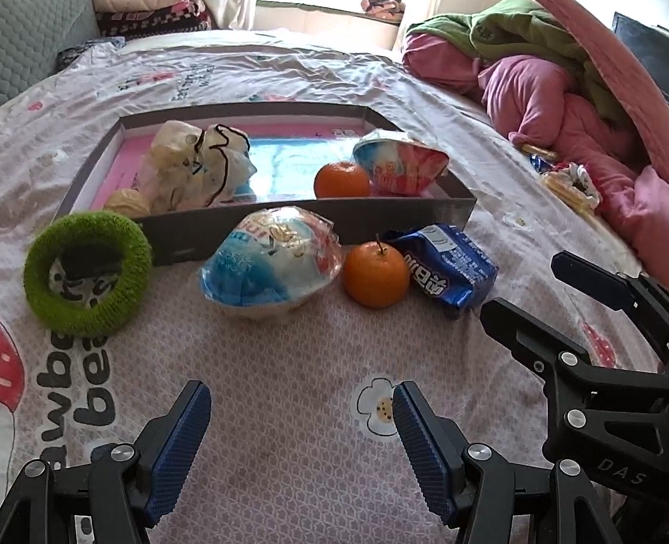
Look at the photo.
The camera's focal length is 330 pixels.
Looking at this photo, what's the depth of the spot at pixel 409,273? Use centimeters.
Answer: 18.3cm, roughly.
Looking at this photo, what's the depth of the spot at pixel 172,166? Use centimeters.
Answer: 20.3cm, roughly.
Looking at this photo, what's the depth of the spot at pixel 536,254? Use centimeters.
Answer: 27.3cm, roughly.
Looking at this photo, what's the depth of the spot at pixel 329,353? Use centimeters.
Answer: 15.8cm, roughly.
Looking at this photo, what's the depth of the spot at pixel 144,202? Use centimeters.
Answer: 18.4cm, roughly.
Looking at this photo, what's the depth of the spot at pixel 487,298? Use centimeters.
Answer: 20.9cm, roughly.
